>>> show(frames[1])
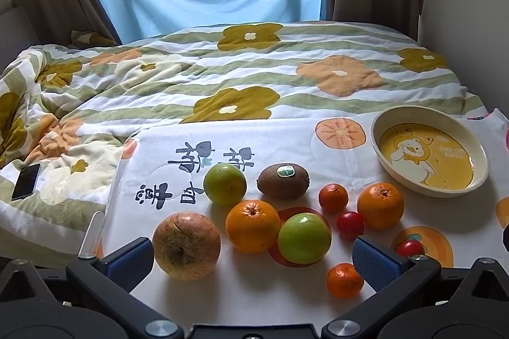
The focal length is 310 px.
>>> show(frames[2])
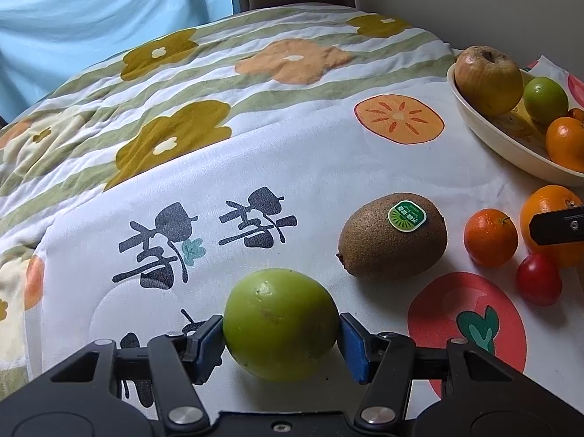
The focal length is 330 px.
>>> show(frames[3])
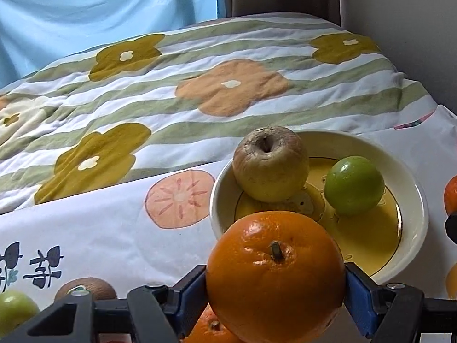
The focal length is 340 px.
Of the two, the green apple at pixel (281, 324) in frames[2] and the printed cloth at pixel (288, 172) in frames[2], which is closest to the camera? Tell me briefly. That would be the green apple.
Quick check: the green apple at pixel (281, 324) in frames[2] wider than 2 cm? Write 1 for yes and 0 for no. 1
